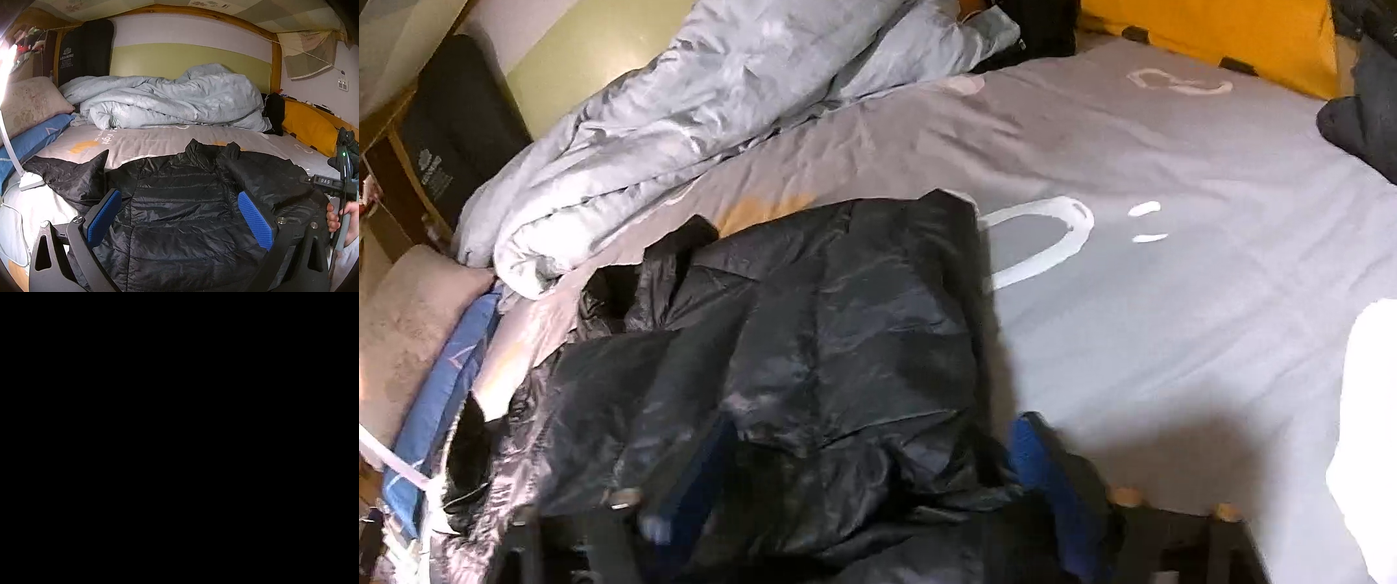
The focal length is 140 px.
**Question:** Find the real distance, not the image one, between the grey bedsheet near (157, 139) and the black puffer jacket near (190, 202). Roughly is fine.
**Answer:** about 367 mm

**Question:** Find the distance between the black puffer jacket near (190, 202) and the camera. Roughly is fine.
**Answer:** about 255 mm

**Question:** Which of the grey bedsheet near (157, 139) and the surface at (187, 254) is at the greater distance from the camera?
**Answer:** the grey bedsheet near (157, 139)

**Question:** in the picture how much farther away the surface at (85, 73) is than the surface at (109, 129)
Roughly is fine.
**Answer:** about 150 mm

